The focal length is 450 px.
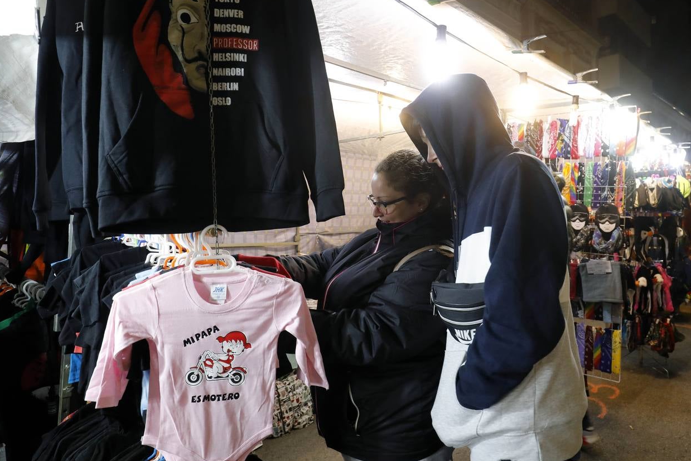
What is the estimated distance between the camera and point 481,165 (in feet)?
4.13

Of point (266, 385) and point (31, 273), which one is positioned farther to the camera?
point (31, 273)

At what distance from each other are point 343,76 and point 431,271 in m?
2.40

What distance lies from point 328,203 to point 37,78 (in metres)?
0.94

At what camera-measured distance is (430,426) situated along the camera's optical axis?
144cm

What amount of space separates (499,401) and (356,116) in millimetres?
3694

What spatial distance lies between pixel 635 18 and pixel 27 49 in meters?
7.84

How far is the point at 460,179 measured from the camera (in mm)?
1314

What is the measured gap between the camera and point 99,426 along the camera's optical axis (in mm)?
1497

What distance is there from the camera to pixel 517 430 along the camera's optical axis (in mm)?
1155

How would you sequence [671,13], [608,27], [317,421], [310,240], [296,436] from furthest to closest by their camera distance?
[671,13] > [608,27] > [310,240] > [296,436] > [317,421]

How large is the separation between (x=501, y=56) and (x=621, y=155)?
1.66 m

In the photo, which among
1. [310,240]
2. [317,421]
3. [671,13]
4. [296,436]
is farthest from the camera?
[671,13]

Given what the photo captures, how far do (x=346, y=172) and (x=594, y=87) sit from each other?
2405 mm

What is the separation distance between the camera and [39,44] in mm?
1270

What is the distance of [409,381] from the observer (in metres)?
1.44

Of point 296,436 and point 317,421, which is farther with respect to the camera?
point 296,436

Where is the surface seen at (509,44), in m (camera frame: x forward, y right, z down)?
(2.55, 0.93, -1.05)

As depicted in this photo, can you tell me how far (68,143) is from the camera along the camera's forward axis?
1.17 metres

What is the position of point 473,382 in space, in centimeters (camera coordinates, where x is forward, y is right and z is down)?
(114, 32, 38)

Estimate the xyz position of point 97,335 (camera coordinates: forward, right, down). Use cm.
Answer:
(153, -86, 36)

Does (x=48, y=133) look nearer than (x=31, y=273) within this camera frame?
Yes

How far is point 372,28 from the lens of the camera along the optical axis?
2477mm
